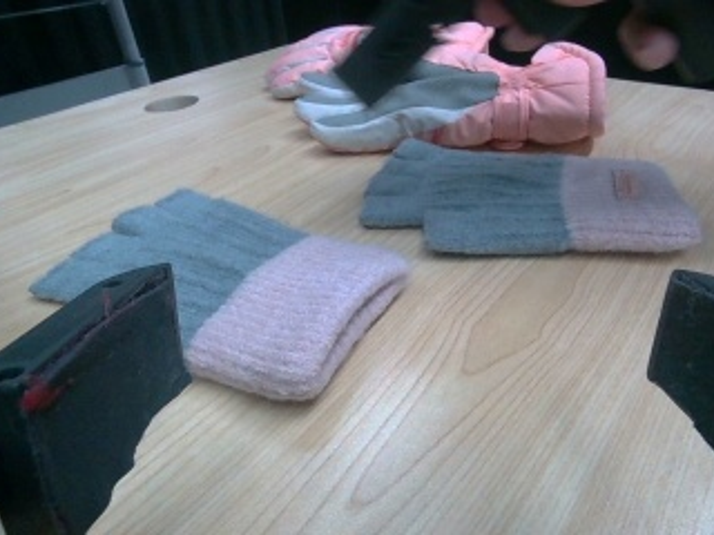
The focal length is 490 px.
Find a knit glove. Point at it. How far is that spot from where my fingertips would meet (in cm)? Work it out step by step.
Where the fingertips would meet: pixel (411, 300), depth ≈ 11.4 cm
Knit glove: pixel (494, 203), depth ≈ 23.6 cm
Ahead = object depth - fingertip depth = 23.6 - 11.4 = 12.2 cm
Right of the fingertips ≈ 5.1 cm
Down from the fingertips ≈ -3.9 cm
Distance = √(ahead² + right² + down²) = √(12.2² + 5.1² + (-3.9)²) = 13.8 cm
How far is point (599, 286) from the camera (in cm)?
20.2
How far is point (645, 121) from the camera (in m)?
0.35
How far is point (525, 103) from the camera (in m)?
0.29
